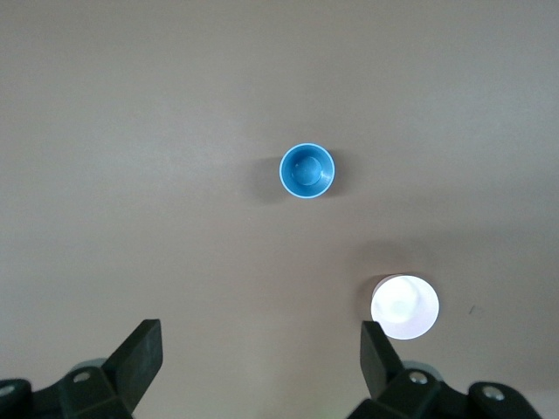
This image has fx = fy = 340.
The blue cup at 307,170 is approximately 9 cm in width.
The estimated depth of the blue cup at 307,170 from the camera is 61 cm.
